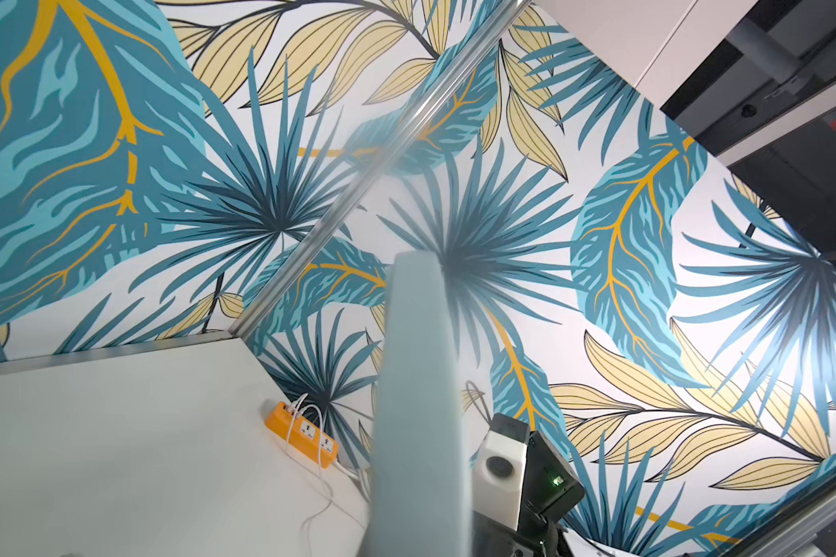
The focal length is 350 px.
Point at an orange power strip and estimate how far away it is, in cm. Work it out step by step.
Position in the image: (306, 439)
Edge pixels: (272, 412), (335, 459)
Size in the image = √((335 − 272)² + (459 − 412)²) = 79 px
Real size ≈ 16.0 cm
Distance = focal length × real size ÷ size in the image = 350 × 16.0 ÷ 79 = 70.9 cm
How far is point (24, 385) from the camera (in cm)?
42.9
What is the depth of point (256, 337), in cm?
86.7
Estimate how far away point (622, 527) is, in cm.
70.3
